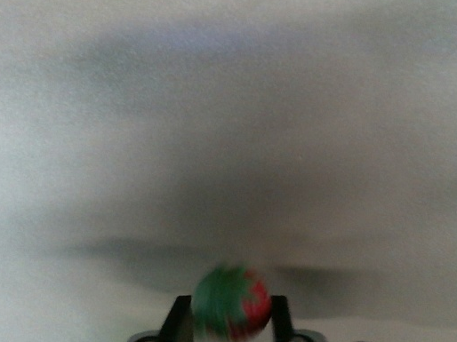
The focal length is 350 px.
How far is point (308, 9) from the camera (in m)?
0.103
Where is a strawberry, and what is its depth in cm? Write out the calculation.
Pixel: (229, 304)
Edge pixels: (192, 296), (270, 311)
Apparent span = sqrt((270 - 192)^2 + (311 - 296)^2) = 79 px
True span: about 3.4 cm
Depth = focal length * true span / apparent span = 350 * 3.4 / 79 = 15.1 cm
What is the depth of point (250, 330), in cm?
13.8
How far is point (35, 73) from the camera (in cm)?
14.4
